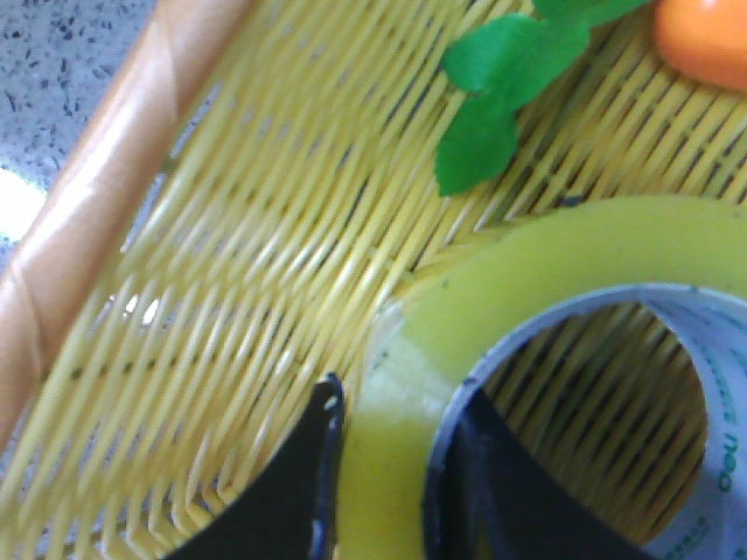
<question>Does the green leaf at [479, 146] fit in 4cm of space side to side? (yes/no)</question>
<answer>Yes</answer>
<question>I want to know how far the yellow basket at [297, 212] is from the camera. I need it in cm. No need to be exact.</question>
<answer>13cm, roughly.</answer>
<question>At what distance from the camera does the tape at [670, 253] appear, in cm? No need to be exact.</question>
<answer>Approximately 8cm.</answer>
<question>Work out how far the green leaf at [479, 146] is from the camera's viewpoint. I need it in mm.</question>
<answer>I'd say 131mm.</answer>
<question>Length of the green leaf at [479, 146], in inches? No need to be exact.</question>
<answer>1in.</answer>
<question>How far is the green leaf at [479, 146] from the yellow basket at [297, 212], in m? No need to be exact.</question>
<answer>It's about 0.04m.</answer>
